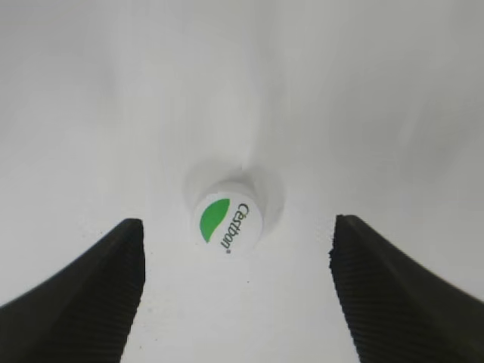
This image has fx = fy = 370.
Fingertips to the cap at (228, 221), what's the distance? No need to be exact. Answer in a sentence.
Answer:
The Euclidean distance from the gripper fingertips to the cap at (228, 221) is 3 cm.
